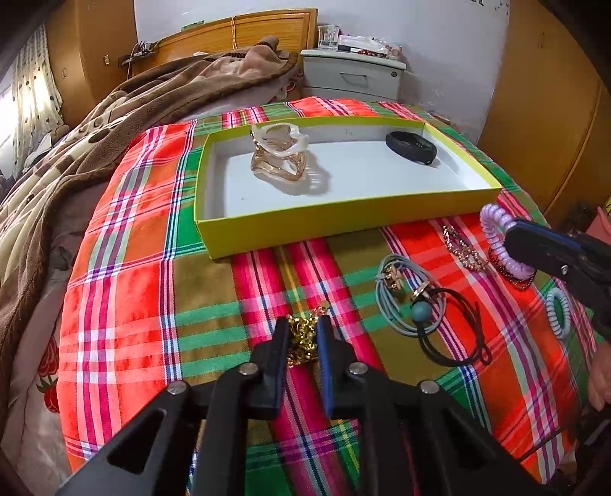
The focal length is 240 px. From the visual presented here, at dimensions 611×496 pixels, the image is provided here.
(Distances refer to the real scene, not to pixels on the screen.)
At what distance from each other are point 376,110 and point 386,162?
0.623 feet

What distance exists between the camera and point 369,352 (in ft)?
0.392

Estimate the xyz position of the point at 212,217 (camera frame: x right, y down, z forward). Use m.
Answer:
(-0.066, -0.033, 0.163)

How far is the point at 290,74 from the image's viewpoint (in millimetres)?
728

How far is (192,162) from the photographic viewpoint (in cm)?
23.0

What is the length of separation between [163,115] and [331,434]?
1.967 ft

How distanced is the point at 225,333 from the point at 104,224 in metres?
0.186

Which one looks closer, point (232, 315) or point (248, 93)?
point (232, 315)

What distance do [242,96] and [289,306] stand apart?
24.28 inches

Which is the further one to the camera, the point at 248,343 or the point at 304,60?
the point at 304,60

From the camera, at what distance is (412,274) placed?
149 millimetres

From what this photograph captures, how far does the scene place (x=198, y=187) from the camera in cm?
15.1

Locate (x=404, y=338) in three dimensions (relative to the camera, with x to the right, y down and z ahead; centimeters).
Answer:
(6.0, 4.4, 12.3)

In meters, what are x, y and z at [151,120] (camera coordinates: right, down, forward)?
(-0.327, -0.308, 0.363)

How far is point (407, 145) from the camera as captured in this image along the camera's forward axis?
0.224 m

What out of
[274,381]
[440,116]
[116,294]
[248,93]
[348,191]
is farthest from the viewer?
[440,116]

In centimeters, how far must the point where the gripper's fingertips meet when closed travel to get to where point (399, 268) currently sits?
7.3

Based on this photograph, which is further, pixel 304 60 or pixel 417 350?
pixel 304 60

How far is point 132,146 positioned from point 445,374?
1.595 ft

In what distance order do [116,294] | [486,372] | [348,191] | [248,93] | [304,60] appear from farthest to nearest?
[304,60] → [248,93] → [348,191] → [116,294] → [486,372]

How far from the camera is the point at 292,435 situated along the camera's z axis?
0.308ft

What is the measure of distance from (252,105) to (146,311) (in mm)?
630

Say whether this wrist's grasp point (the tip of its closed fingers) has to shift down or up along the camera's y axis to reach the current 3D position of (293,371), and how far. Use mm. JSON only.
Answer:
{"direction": "down", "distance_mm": 22}

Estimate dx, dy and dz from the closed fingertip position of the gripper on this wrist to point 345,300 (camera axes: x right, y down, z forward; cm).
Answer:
(2.6, -1.2, 0.8)

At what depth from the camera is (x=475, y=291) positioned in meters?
0.140

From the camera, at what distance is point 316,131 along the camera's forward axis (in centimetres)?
23.7

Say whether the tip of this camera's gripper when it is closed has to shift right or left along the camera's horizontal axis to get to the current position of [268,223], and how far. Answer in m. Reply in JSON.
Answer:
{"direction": "left", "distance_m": 0.020}
